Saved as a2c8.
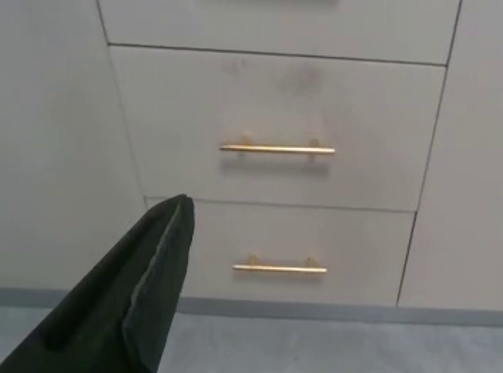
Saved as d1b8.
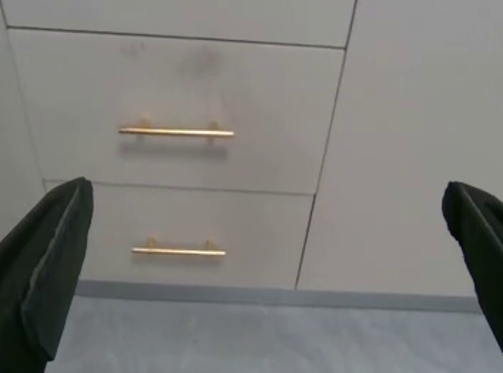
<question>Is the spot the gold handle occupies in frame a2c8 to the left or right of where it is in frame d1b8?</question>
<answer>right</answer>
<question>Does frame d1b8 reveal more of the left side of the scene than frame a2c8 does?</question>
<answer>no</answer>
